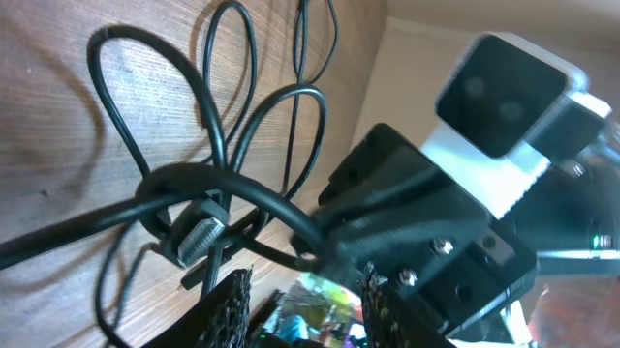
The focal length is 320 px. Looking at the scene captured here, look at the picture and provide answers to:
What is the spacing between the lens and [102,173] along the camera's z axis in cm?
19.9

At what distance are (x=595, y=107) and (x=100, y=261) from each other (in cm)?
28.9

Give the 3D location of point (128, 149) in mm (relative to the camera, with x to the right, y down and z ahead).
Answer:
(-118, -17, 203)

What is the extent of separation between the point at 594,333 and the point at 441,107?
2.709 m

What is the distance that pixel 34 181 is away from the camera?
0.163 metres

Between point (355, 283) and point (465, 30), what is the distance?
0.962 metres

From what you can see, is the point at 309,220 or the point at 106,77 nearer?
the point at 309,220

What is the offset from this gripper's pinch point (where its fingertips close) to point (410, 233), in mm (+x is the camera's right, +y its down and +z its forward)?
(36, -13, 14)

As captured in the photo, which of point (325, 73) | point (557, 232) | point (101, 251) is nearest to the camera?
point (557, 232)

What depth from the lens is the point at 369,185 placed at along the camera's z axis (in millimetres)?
116

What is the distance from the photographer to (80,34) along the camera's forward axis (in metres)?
0.162

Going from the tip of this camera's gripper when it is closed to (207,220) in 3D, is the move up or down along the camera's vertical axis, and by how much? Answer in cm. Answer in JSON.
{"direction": "up", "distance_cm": 2.0}

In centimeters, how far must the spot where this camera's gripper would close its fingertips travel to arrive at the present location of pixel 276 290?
64.9

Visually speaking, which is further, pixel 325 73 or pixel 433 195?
pixel 325 73

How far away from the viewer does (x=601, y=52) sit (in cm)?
79.2

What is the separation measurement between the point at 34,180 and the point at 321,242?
0.164 m

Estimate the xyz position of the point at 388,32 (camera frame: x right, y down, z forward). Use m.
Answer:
(0.231, -0.422, 0.923)

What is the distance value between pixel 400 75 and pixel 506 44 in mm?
859

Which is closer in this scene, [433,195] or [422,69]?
[433,195]

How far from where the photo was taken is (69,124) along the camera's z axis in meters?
0.171

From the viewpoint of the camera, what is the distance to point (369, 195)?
111 mm

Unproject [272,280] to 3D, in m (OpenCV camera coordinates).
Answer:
(-0.078, 0.219, 0.648)

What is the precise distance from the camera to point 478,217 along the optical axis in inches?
4.91

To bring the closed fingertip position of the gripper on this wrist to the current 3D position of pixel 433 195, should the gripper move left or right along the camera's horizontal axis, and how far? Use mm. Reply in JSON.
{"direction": "right", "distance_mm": 50}

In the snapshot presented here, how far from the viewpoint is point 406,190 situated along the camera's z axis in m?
0.124

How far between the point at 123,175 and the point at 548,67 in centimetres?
24.3

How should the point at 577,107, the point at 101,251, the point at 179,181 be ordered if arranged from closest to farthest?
the point at 179,181 → the point at 577,107 → the point at 101,251
